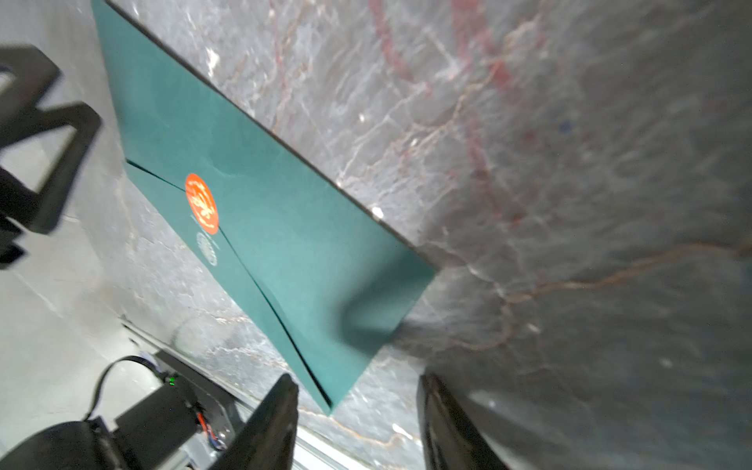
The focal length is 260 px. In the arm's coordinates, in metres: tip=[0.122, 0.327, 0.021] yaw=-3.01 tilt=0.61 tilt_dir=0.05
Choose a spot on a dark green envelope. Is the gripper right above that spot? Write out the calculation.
Dark green envelope: at (325, 279)
Spot straight below the gripper: (382, 361)
Offset right in the image ≈ -0.027 m
Offset up in the image ≈ 0.027 m
Image right, in the arm's axes = (cos(yaw), sin(yaw)) = (cos(-3.01), sin(-3.01)) = (-0.991, -0.131)
Image up, in the arm's axes = (-sin(yaw), cos(yaw)) = (0.131, -0.991)
Move = offset right · image right + offset up · image up = -0.027 · (-0.991, -0.131) + 0.027 · (0.131, -0.991) = (0.030, -0.023) m
Target = tip + move = (0.122, 0.327) + (0.030, -0.023) = (0.152, 0.304) m
Length of the move = √(0.030² + (-0.023)²) = 0.038 m
Lined up (within 0.02 m)? 0.038 ≥ 0.02, so no
